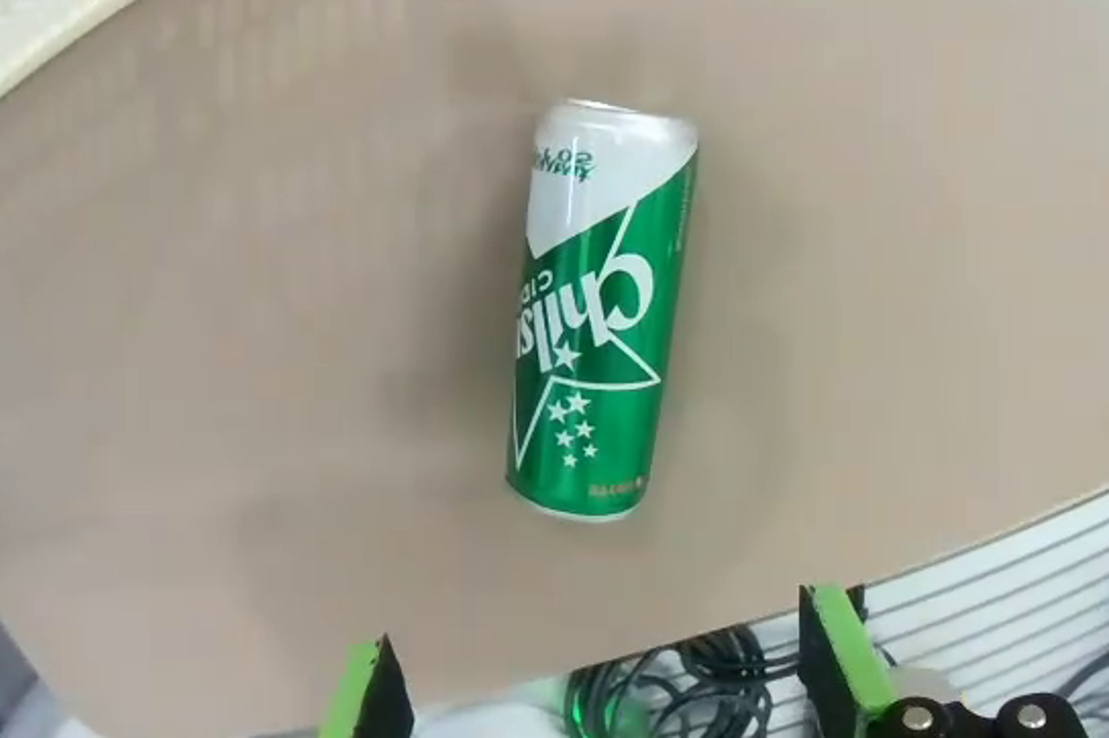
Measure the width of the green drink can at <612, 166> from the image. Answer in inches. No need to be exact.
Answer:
The green drink can at <612, 166>: about 2 inches.
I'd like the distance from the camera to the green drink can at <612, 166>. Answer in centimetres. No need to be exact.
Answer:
The depth is 21 centimetres.
